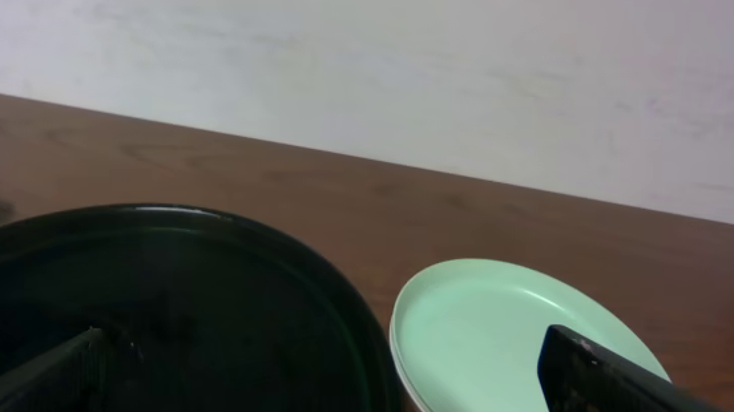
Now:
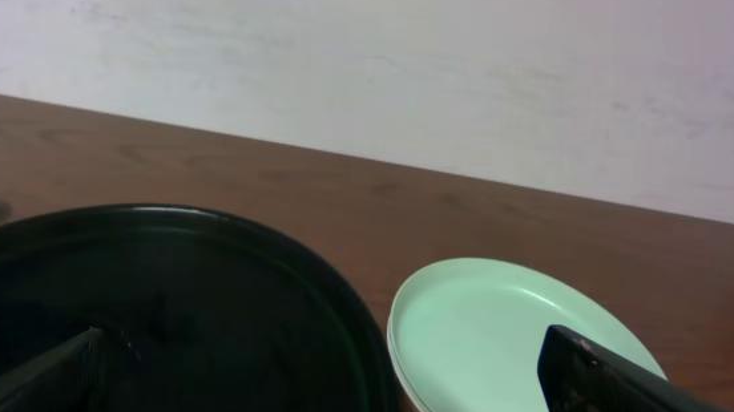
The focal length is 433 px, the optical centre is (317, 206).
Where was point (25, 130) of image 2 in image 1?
[28, 130]
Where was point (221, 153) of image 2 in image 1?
[223, 153]
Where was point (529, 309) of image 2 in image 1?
[532, 309]
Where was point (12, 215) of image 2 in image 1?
[15, 215]
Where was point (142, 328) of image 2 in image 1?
[145, 328]
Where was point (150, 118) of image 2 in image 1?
[152, 118]
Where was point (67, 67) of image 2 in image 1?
[69, 66]
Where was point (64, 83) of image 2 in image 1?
[66, 82]
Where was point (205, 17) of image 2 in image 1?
[207, 18]
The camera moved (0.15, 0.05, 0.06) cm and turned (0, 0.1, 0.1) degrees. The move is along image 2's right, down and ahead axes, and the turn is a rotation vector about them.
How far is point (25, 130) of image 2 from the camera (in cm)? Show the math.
In image 1: (28, 130)
Lens distortion: small
Corrected for the turn = (28, 130) rotated by (0, -0.1, -0.1) degrees = (27, 130)
Shift in x = 27 - 25 = 2 px, too small to triangulate
Depth ≈ 55.9 cm
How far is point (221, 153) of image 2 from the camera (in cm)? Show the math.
In image 1: (223, 153)
Lens distortion: small
Corrected for the turn = (223, 153) rotated by (0, -0.1, -0.1) degrees = (222, 153)
Shift in x = 222 - 221 = 1 px, too small to triangulate
Depth ≈ 56.5 cm
